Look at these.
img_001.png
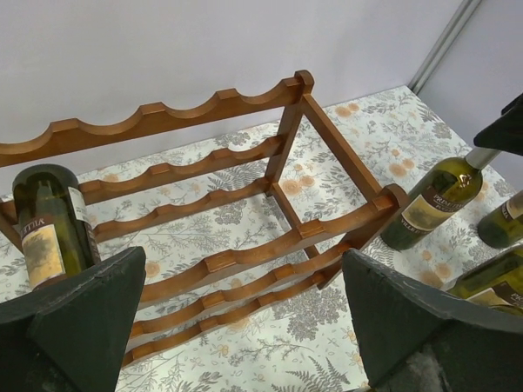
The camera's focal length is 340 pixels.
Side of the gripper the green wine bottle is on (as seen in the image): left
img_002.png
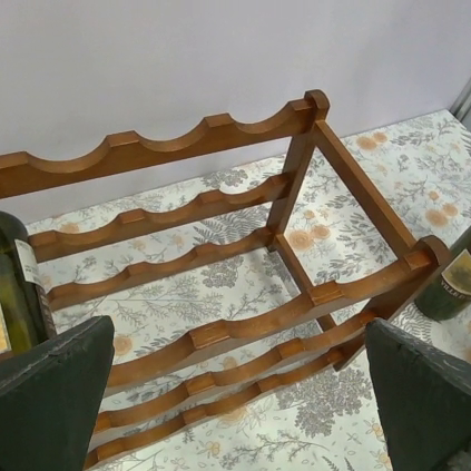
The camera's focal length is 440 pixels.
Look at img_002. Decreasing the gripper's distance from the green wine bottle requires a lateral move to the left.
